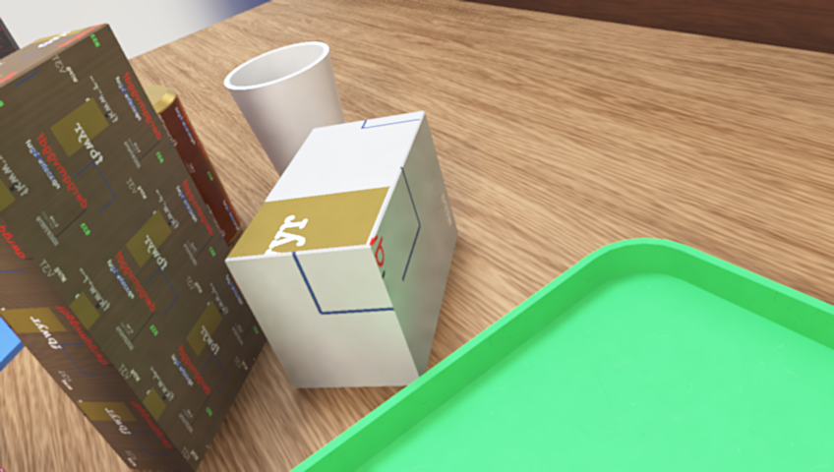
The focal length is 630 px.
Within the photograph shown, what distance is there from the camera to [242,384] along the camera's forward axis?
326 mm

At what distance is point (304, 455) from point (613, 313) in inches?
6.10

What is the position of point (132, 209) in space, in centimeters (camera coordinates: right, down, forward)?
(-11.8, -1.1, 26.4)

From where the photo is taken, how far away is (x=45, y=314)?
23.7 cm

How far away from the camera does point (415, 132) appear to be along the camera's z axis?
1.059 ft

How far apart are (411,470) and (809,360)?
0.163 m

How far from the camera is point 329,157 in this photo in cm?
32.4

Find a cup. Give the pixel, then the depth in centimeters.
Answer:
(287, 98), 40.3 centimeters

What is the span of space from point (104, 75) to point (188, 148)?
153 mm

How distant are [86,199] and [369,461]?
0.153m

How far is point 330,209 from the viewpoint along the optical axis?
280mm

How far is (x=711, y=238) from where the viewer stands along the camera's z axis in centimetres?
32.5

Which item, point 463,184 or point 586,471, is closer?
point 586,471

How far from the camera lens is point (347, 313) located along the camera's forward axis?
274mm

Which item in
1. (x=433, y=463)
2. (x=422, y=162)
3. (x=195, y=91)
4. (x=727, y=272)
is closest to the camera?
(x=433, y=463)

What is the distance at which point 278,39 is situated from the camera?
2.873 feet

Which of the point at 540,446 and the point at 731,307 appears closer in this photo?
the point at 540,446

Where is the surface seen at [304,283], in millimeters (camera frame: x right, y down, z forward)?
(-48, 20, 268)
